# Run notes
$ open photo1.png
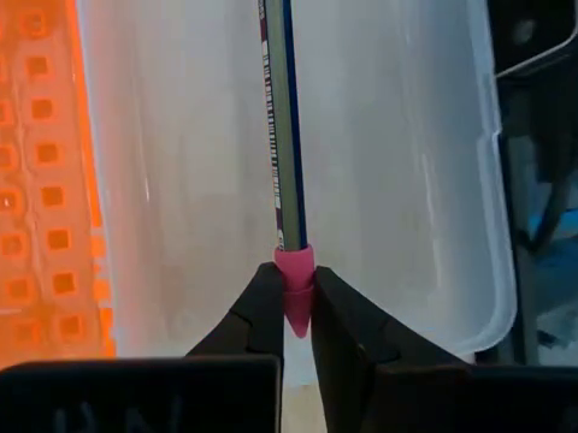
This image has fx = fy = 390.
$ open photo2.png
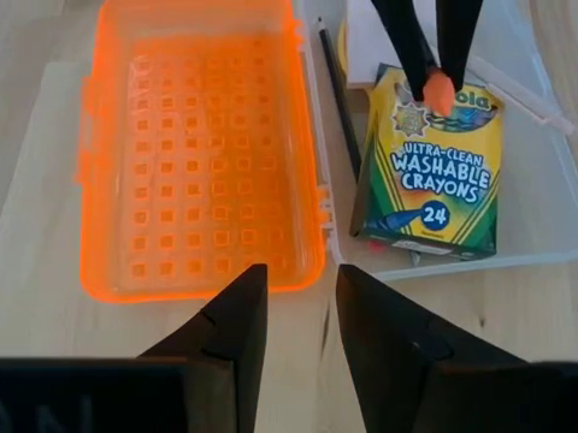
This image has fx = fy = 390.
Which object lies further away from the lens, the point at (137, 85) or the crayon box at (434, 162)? The point at (137, 85)
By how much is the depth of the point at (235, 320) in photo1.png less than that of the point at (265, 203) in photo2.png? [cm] 18.3 centimetres
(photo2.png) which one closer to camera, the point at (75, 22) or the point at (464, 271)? The point at (464, 271)
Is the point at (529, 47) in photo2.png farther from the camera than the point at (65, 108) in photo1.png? Yes
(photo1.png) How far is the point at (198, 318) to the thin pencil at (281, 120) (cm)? 9.5 centimetres
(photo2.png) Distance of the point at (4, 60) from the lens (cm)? 31.6 centimetres
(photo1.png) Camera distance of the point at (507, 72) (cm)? 15.5 centimetres
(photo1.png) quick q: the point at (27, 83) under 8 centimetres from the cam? No
